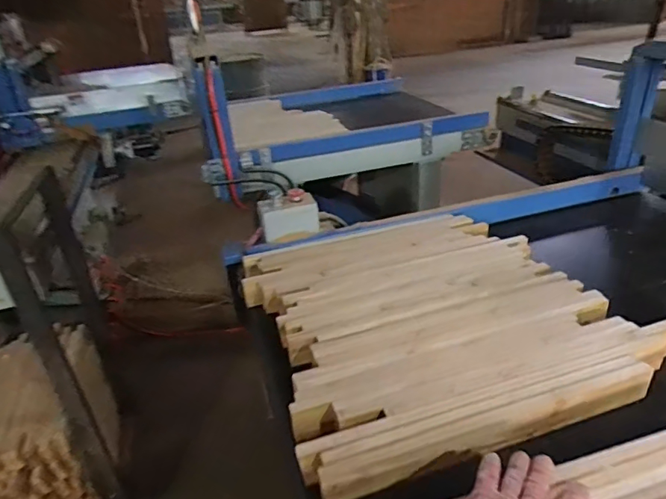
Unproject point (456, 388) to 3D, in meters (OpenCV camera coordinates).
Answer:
(0.175, 0.197, 0.685)

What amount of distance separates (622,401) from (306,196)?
71.7 cm

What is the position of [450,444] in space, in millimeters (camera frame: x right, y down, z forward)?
(153, 254, 631)

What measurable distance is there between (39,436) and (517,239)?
1242 millimetres

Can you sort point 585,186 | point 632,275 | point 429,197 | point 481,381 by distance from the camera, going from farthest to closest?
point 429,197 > point 585,186 > point 632,275 > point 481,381

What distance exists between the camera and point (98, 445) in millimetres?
1473

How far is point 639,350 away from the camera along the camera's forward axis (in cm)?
73.5

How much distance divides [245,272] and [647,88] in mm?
1095

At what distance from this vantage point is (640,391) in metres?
0.697

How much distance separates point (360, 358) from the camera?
75.4 cm

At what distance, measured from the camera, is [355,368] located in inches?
28.90

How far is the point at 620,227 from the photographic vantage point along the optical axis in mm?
1148

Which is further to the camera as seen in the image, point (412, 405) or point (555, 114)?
point (555, 114)

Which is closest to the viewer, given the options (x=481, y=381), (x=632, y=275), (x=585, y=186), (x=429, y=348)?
(x=481, y=381)

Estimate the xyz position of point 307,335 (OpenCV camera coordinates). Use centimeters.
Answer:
(-4.2, 14.6, 81.9)

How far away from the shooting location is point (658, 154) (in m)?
1.280

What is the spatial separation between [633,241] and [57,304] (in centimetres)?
199.4

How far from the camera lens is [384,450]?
0.614 meters

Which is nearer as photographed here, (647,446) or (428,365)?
(647,446)

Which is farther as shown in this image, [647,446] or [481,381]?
[481,381]

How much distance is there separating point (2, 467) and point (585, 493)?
52.13 inches

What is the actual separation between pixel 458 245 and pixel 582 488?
0.562 metres

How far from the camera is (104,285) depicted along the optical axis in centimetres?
248.2
